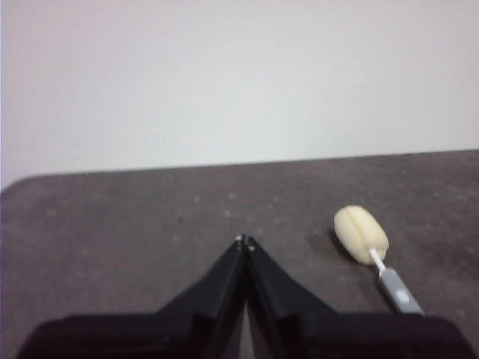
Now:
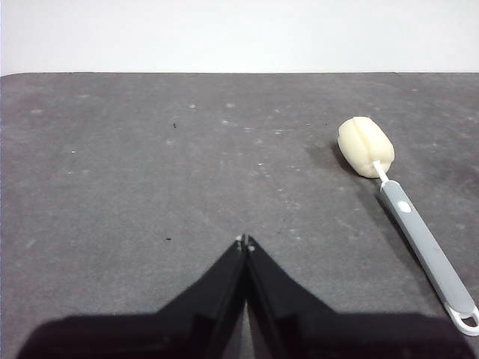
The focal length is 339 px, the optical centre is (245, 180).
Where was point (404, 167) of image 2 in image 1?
[400, 252]
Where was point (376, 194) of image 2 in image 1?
[375, 283]
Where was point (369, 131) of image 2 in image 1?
[362, 220]
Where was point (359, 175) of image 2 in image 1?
[358, 263]
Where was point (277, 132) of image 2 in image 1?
[276, 221]
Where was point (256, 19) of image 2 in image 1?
[252, 118]
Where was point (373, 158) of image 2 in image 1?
[368, 247]
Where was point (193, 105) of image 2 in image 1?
[197, 198]
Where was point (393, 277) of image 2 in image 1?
out of view
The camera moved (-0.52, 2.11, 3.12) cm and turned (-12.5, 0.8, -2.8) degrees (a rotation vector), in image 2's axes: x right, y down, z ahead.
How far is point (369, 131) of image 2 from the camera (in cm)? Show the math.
Same point in image 1: (362, 220)
Lens distortion: small
With the camera's turn undone = (362, 220) rotated by (12.5, -0.8, 2.8) degrees = (356, 151)
Parallax in y = 151 - 131 = 20 px
Pixels from centre = 151 - 180 = -29 px
Depth = (focal length * move down - pixels from centre * move ahead) / parallax = (339 * 2.11 - (-29) * 3.12) / 20 = (715.29 - (-90.48)) / 20 = 805.77 / 20 = 40.3 cm
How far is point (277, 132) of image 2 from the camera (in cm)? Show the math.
Same point in image 1: (276, 221)
Lens distortion: small
With the camera's turn undone = (276, 221) rotated by (12.5, -0.8, 2.8) degrees = (271, 148)
Parallax in y = 148 - 132 = 16 px
Pixels from centre = 148 - 180 = -32 px
Depth = (focal length * move down - pixels from centre * move ahead) / parallax = (339 * 2.11 - (-32) * 3.12) / 16 = (715.29 - (-99.84)) / 16 = 815.13 / 16 = 50.9 cm
